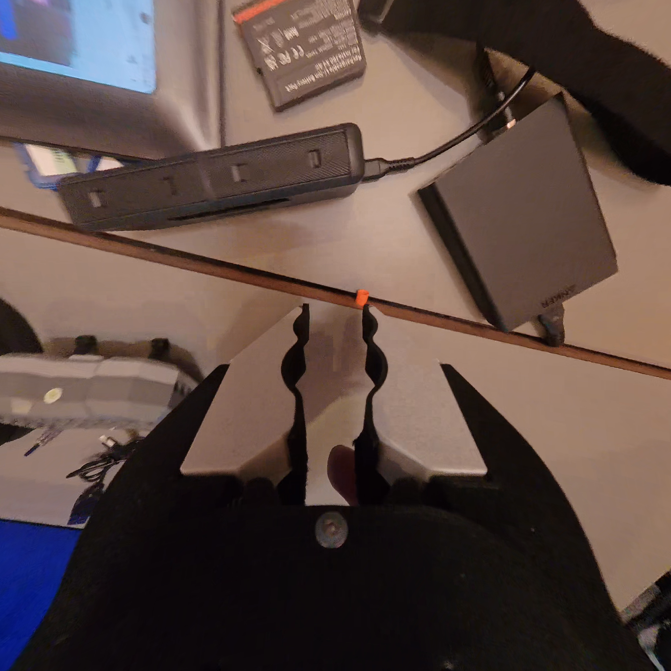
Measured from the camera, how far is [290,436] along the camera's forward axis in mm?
70

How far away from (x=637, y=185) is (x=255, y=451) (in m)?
0.247

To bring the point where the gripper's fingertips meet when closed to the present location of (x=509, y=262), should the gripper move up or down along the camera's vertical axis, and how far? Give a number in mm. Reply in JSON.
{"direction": "up", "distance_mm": 26}

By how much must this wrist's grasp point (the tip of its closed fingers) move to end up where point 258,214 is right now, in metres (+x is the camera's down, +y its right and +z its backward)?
(-0.060, -0.048, -0.021)

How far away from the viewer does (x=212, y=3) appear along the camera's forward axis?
0.133 meters

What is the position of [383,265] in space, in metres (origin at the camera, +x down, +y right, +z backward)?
(-0.046, 0.031, -0.184)

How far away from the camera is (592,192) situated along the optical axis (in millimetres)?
145

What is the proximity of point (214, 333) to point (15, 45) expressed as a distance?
0.524 feet

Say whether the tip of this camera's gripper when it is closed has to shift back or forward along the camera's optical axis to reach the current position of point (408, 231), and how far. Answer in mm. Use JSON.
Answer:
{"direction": "forward", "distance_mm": 24}

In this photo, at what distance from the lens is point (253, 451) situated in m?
0.066

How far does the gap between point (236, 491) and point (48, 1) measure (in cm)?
22.1

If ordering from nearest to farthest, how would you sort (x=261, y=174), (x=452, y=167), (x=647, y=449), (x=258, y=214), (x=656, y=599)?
1. (x=261, y=174)
2. (x=452, y=167)
3. (x=258, y=214)
4. (x=647, y=449)
5. (x=656, y=599)

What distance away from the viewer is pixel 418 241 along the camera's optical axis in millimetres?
179

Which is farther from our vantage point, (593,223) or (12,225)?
(12,225)

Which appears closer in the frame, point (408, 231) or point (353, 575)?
point (353, 575)

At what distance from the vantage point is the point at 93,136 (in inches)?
5.80

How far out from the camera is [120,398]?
5.58 inches

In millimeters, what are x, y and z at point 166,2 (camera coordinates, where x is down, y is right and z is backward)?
(-152, -78, -129)

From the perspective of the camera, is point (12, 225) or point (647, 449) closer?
point (12, 225)

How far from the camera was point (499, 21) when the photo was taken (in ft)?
0.388

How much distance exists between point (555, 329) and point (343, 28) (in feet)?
0.674

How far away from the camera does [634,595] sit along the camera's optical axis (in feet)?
0.976

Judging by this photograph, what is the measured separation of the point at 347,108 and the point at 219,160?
0.087m

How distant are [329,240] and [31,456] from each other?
11.74 inches

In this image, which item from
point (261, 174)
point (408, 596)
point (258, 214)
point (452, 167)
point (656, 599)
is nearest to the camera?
point (408, 596)

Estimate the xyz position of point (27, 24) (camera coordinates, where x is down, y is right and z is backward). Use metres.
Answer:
(-0.141, -0.140, -0.128)

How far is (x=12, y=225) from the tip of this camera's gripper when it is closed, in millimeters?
211
